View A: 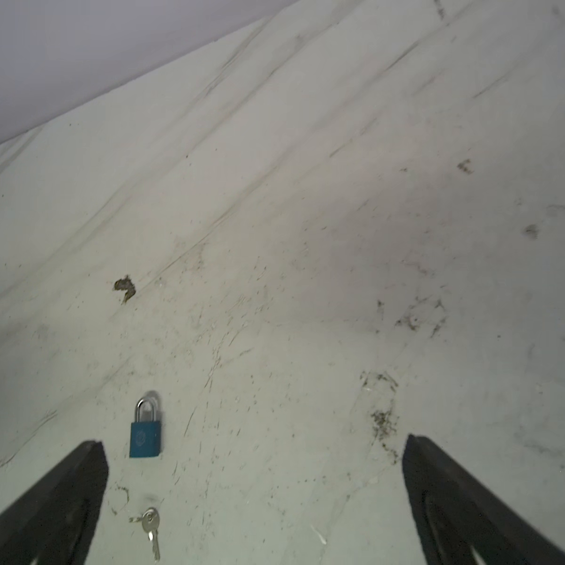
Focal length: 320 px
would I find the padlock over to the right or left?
left
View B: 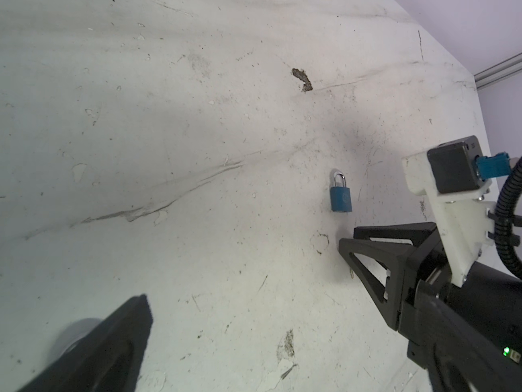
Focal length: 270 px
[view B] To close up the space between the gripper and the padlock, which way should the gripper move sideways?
right
